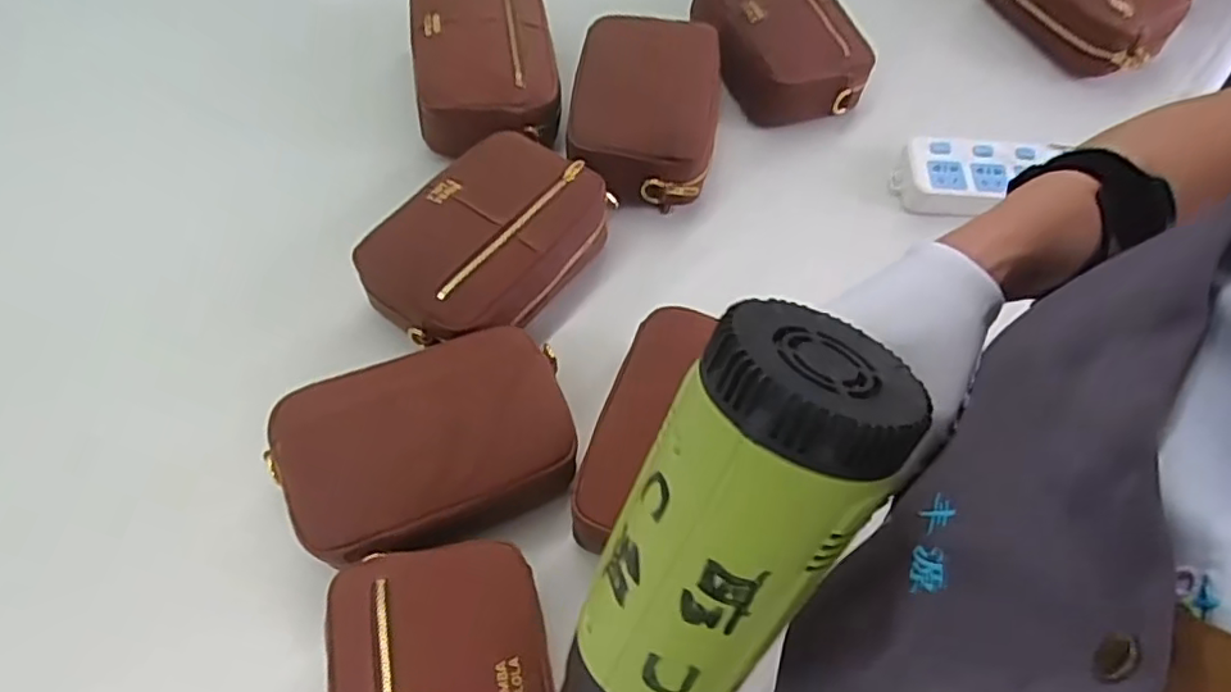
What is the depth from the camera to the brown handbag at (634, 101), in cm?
65.4
